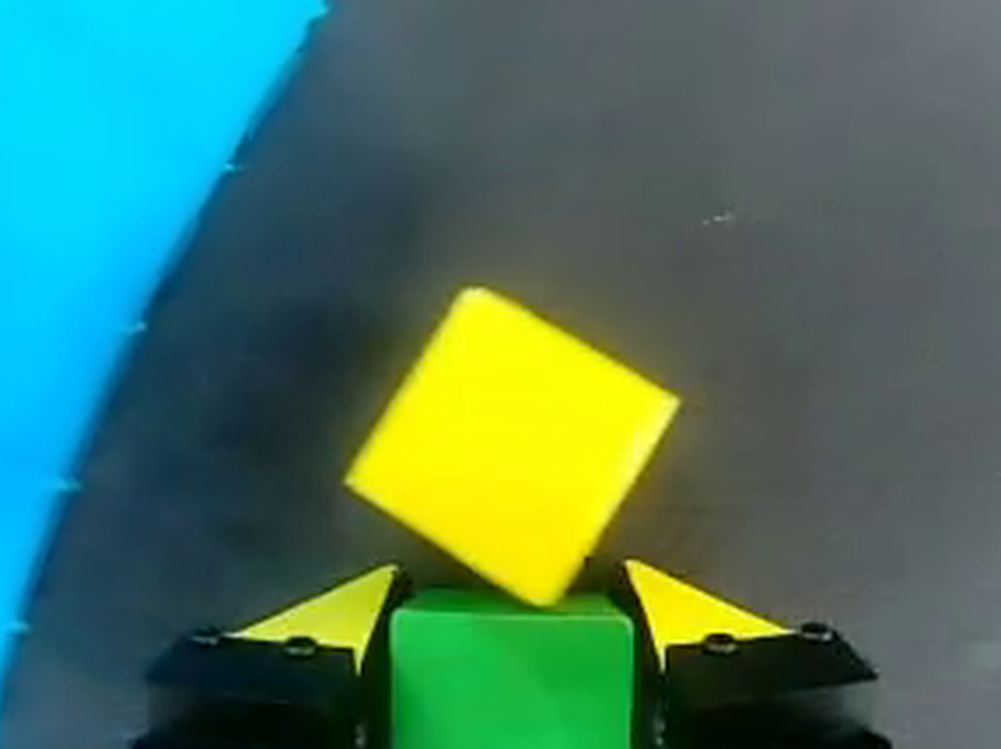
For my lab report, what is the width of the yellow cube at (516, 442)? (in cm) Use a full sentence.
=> Edge to edge, the yellow cube at (516, 442) spans 2.9 cm.
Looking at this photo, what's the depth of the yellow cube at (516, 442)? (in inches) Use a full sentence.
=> The yellow cube at (516, 442) sits 3.3 in from the camera.
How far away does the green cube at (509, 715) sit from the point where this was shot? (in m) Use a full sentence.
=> The z-distance from the camera to the green cube at (509, 715) is 0.086 m.
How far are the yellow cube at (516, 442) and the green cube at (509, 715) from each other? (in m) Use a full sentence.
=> The actual distance between the yellow cube at (516, 442) and the green cube at (509, 715) is close to 0.037 m.
